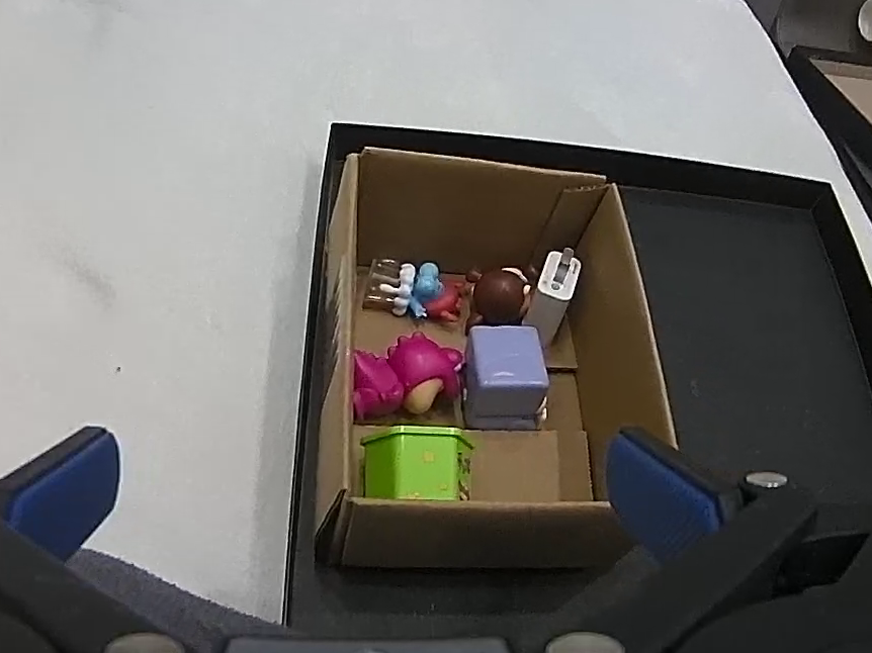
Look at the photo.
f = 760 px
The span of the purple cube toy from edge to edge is 0.04 m.
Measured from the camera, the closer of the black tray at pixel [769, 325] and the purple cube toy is the purple cube toy.
